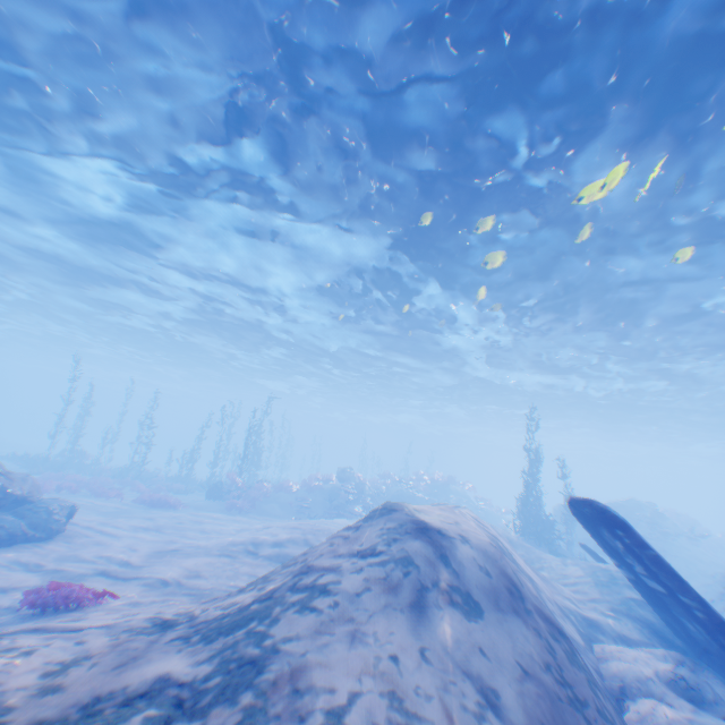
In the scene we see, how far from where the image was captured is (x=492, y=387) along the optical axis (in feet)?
111

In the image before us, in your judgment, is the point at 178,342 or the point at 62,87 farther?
the point at 178,342

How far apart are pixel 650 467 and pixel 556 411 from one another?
52.3 meters

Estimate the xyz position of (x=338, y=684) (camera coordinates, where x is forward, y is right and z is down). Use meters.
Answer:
(3.07, -0.21, 2.73)

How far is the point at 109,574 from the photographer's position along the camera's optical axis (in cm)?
897

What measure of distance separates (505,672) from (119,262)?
79.8 ft

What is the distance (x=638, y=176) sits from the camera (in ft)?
33.1

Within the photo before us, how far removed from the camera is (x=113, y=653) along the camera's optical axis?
12.1ft

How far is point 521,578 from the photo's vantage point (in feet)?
18.2

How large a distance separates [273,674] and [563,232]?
14.3 m

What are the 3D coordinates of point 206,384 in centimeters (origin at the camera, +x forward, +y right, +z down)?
(5928, -2547, 361)

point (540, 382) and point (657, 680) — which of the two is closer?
point (657, 680)

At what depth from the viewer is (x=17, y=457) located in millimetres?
26797

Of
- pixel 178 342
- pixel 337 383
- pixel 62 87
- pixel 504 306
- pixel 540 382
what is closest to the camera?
pixel 62 87

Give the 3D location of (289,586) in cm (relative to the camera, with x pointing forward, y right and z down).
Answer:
(440, -89, 271)

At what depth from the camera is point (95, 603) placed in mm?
6973

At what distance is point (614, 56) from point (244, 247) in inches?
564

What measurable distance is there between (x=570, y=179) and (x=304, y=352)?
24963 millimetres

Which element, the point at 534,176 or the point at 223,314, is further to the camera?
the point at 223,314

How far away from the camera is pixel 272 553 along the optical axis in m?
11.4

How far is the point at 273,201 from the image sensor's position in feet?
44.2

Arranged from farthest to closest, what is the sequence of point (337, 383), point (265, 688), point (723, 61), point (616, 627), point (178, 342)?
1. point (337, 383)
2. point (178, 342)
3. point (616, 627)
4. point (723, 61)
5. point (265, 688)

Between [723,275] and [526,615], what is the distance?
15837 mm
